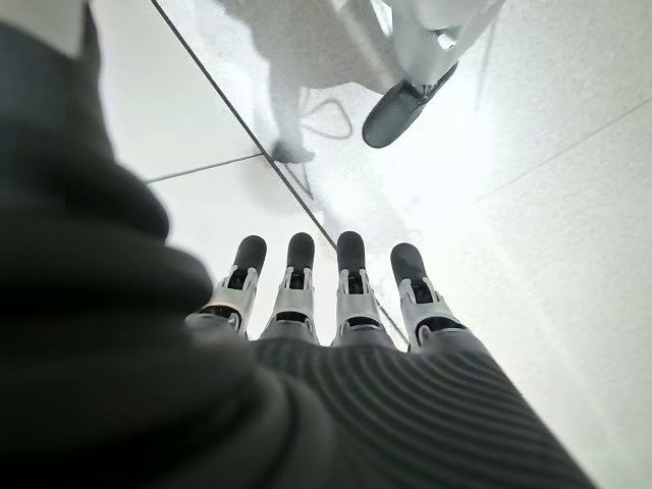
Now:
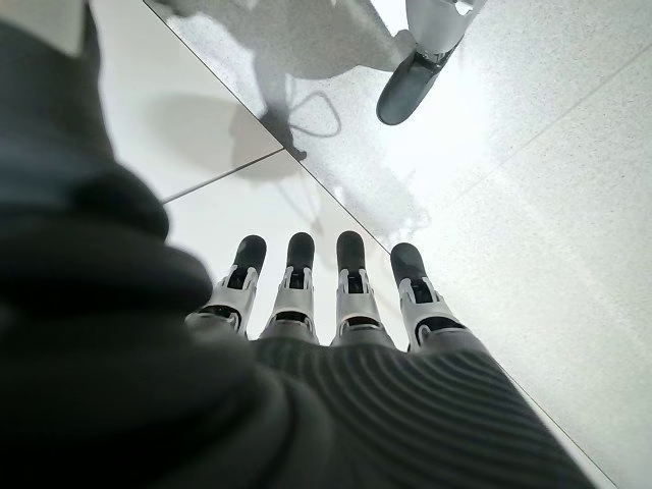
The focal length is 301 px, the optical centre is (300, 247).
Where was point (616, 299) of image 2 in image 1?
[571, 350]
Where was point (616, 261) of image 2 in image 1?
[575, 313]
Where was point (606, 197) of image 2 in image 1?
[573, 250]
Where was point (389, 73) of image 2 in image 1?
[379, 96]
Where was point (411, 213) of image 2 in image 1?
[383, 237]
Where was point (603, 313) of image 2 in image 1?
[556, 362]
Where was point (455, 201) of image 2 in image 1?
[428, 232]
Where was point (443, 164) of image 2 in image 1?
[420, 194]
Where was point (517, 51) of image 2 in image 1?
[505, 95]
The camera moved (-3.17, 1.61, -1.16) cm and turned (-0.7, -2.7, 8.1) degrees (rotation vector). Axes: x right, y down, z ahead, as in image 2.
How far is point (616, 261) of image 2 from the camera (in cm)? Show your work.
Same point in image 1: (575, 313)
Lens distortion: small
With the camera's turn undone = (575, 313) rotated by (0.7, 2.7, -8.1) degrees = (608, 270)
Disparity in y = 270 - 261 = 9 px, too small to triangulate
Depth by eye ≈ 55.8 cm
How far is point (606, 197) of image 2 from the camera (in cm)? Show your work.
Same point in image 1: (573, 250)
Lens distortion: small
With the camera's turn undone = (573, 250) rotated by (0.7, 2.7, -8.1) degrees = (597, 205)
Disparity in x = 597 - 606 = -9 px, too small to triangulate
Depth by eye ≈ 52.1 cm
